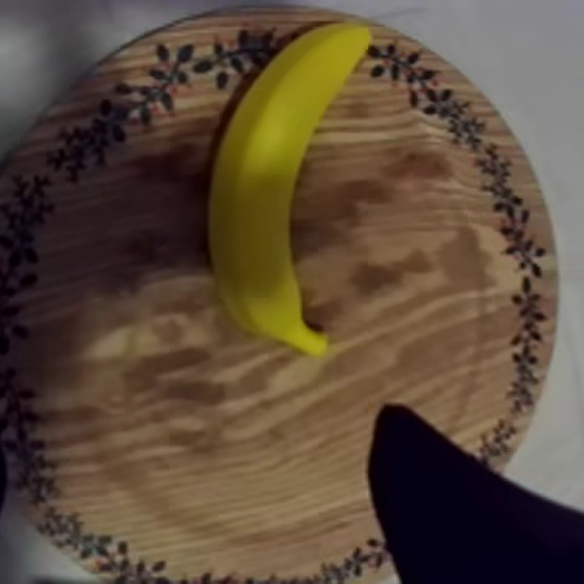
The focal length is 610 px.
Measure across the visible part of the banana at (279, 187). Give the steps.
True span ≈ 12.7 cm
Endpoints: (259, 334), (301, 34)
Span in pixels = √((301 - 259)² + (334 - 34)²) = 303 px
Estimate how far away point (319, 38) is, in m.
0.226
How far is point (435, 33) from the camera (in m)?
0.265
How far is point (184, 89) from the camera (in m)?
0.244
